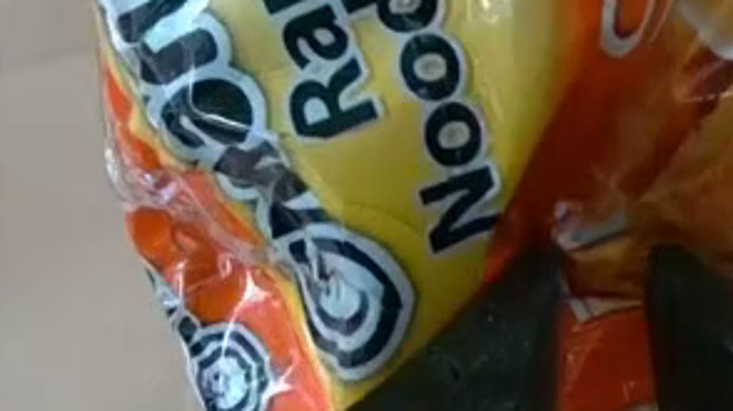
[request] What distance separates the point at (x=81, y=170) from the camera? A rough figure will do. Say it as you would aloud.
[reply] Fourteen centimetres
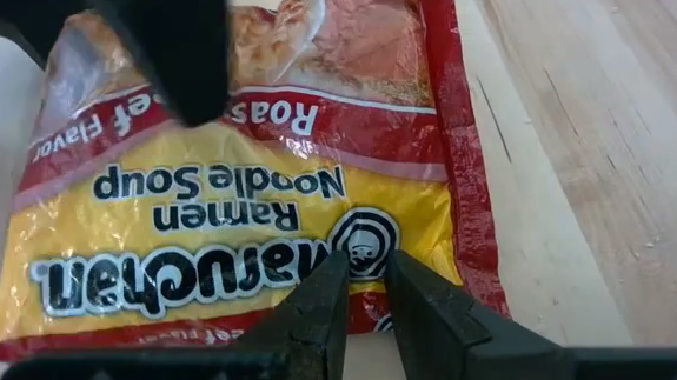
[request] What distance separates the point at (x=13, y=190) from the camera? A rough figure will do. Say it as you would aloud.
[reply] Twelve centimetres
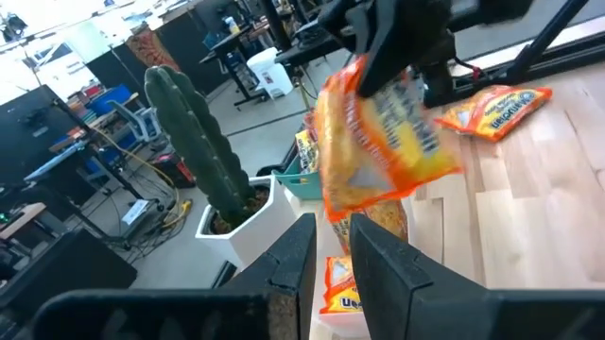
[request] What distance separates the point at (x=242, y=198) from the camera? A rough figure will do. Say it as you would aloud.
[reply] Forty-three centimetres
